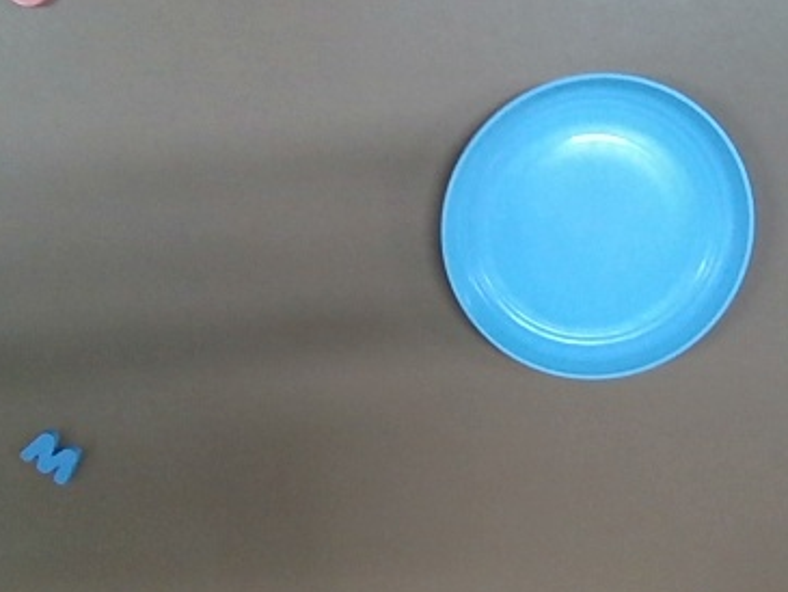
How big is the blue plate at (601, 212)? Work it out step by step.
True size ≈ 19.7 cm
Opposite edges: (443, 225), (754, 225)
Size in pixels = 754 - 443 = 311 px
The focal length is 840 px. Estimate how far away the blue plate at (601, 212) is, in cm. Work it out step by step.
Depth = focal length * true size / size in pixels = 840 * 19.7 / 311 = 53.2 cm
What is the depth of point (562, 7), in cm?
51.0
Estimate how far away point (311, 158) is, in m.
0.54
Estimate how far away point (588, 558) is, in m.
0.63
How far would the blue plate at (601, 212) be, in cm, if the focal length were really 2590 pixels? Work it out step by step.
Depth = focal length * true size / size in pixels = 2590 * 19.7 / 311 = 164.1 cm
